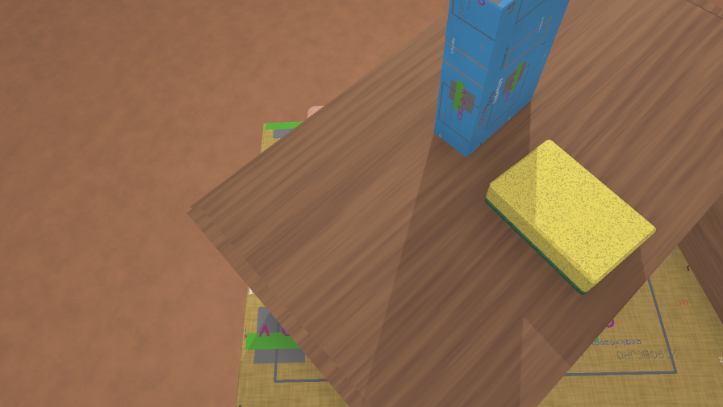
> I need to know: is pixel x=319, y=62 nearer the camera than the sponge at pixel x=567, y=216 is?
No.
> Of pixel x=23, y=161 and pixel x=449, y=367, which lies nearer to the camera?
Pixel x=449, y=367.
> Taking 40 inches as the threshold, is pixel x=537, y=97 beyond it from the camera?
No.
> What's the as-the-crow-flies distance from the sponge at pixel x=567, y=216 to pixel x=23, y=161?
Approx. 72.8 inches.
